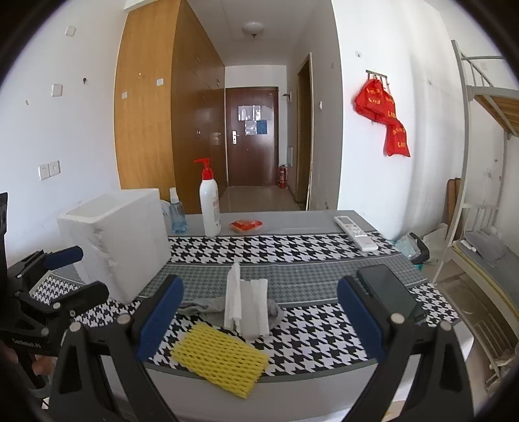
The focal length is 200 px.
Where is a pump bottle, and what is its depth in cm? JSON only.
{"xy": [209, 201], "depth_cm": 46.4}
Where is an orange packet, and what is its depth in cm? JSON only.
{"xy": [244, 225], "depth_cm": 51.4}
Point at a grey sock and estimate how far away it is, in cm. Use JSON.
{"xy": [194, 306], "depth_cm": 25.7}
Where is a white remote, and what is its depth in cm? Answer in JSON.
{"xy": [355, 232], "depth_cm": 46.8}
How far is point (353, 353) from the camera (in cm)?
19.6
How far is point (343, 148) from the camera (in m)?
1.257
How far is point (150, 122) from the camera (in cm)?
124.8
